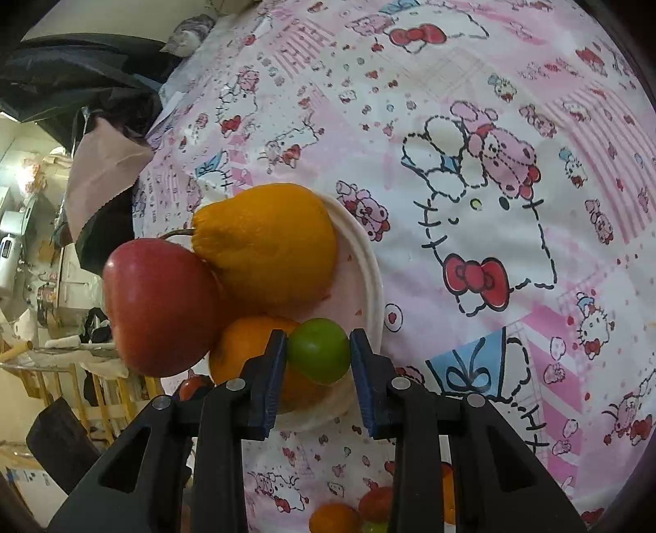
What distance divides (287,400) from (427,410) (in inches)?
4.17

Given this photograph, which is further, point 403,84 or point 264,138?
point 264,138

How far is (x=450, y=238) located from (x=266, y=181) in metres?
0.179

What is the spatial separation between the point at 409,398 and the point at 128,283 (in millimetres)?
126

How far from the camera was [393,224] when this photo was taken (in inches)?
6.43

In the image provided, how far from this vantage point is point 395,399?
0.071 metres

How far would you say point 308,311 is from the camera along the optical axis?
0.198 metres

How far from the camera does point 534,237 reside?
4.16 inches

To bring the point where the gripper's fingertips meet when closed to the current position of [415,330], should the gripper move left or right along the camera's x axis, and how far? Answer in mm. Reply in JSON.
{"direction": "right", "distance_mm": 60}

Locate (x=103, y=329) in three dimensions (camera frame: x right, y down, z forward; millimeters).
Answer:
(-1895, 504, 1592)

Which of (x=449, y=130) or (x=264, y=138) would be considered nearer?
(x=449, y=130)

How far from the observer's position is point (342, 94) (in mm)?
195

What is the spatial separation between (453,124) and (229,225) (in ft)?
0.527

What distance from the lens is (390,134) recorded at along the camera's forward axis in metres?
0.167

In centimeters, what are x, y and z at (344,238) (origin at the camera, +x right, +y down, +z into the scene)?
(1.8, -2.3, 17.0)

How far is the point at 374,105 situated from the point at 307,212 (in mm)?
120

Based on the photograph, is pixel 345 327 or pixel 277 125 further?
pixel 277 125

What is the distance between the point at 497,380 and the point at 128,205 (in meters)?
0.645

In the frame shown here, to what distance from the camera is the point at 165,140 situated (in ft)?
1.418

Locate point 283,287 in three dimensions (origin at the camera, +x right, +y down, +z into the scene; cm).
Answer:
(-2.0, 0.8, 14.4)

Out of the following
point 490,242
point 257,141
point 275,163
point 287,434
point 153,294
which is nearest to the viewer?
point 153,294

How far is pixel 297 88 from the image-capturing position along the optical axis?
23.3 cm

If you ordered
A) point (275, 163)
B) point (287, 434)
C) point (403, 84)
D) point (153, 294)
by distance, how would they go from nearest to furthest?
point (153, 294)
point (403, 84)
point (287, 434)
point (275, 163)

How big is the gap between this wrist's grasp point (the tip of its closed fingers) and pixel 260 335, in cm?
3.7

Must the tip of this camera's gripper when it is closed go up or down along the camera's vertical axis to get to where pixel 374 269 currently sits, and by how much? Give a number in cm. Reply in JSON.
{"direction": "up", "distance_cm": 3.8}

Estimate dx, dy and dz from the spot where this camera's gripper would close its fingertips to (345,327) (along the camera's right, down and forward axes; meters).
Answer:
(0.018, 0.003, 0.048)

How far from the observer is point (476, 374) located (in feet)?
0.389
